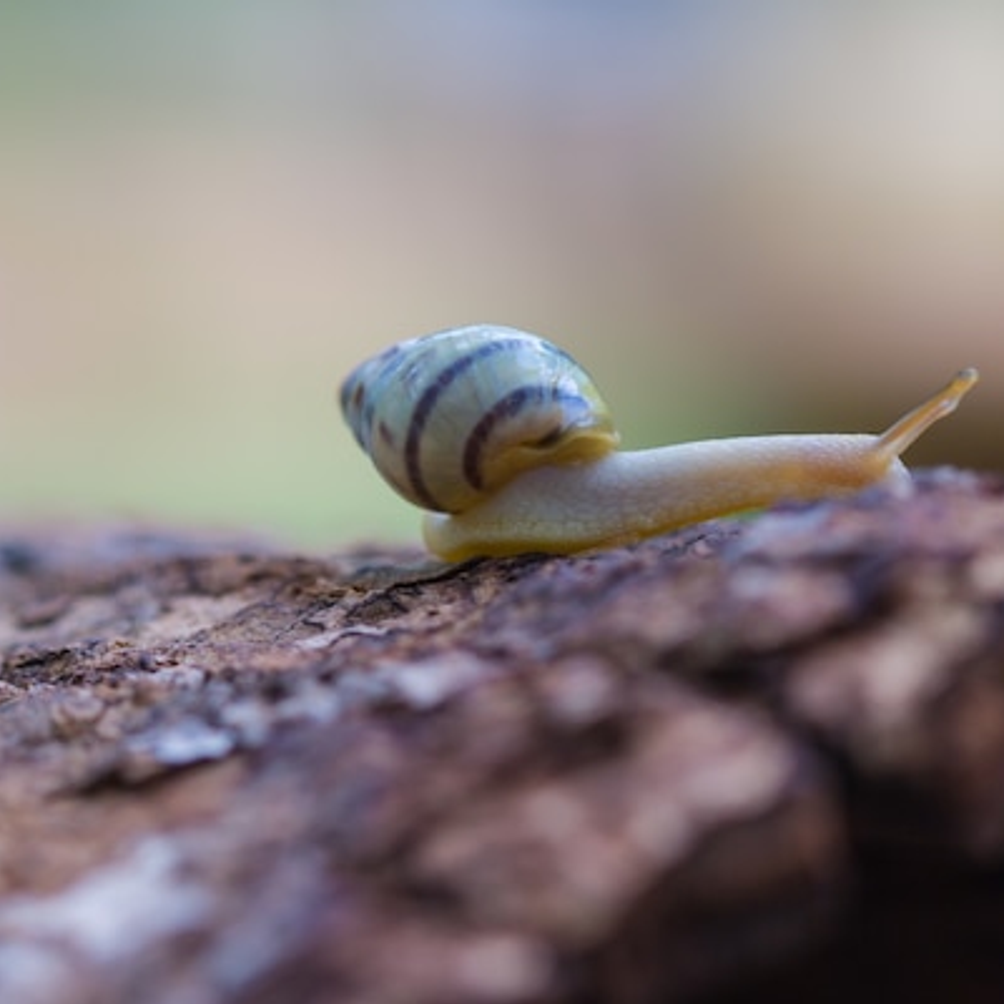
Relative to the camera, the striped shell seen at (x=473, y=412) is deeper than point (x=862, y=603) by 4.7 centimeters.
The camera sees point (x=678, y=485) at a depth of 12.9 centimeters.
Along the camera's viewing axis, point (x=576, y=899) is 7.5 centimeters out.
